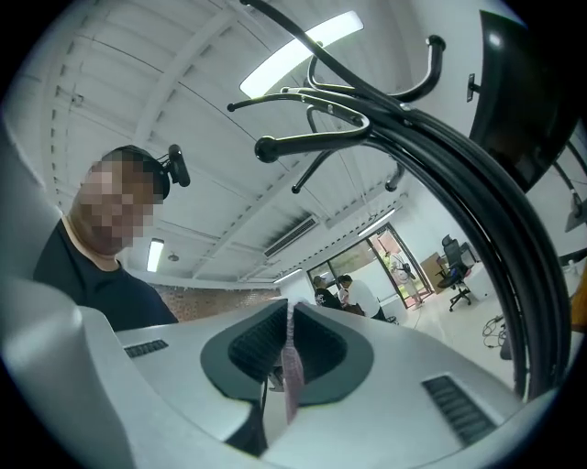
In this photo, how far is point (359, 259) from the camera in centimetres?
410.3

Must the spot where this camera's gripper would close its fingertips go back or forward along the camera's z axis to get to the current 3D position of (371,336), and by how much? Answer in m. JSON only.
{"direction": "back", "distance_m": 0.049}

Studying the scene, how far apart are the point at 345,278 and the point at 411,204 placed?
118.42 inches

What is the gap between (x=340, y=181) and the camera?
2.299 metres

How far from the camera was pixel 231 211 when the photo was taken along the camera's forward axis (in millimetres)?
2103

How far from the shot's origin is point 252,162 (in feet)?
5.198

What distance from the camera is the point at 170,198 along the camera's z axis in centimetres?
150.8

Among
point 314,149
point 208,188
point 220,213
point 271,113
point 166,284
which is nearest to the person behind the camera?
point 314,149

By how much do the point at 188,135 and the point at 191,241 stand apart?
190.7 centimetres

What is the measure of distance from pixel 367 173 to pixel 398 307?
10.157 feet

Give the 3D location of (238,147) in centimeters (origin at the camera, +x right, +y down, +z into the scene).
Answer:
(-57.3, -96.0, 137.7)

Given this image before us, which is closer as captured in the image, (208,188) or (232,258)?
(208,188)

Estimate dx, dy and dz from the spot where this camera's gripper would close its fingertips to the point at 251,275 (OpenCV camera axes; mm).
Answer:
(-1098, 1225, 3778)

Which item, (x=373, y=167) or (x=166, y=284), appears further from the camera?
(x=166, y=284)

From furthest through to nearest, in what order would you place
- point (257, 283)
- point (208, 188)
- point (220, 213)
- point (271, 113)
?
point (257, 283)
point (220, 213)
point (208, 188)
point (271, 113)

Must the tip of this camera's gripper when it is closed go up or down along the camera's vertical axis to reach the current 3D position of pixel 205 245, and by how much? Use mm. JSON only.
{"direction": "down", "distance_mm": 210}

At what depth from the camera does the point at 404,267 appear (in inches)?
117.88

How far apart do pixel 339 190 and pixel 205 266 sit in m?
3.319

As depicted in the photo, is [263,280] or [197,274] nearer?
[197,274]

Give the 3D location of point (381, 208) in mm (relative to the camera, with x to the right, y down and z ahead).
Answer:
(2672, -689, 3549)

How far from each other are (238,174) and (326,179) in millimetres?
1382

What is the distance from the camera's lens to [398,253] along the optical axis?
11.264 ft

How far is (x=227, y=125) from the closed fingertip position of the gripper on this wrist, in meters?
1.663

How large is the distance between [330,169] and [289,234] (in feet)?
4.686

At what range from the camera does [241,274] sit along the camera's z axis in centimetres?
407.4

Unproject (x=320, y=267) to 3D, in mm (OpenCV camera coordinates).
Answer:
(1095, 1231, 4679)

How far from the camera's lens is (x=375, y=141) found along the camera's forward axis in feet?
0.369
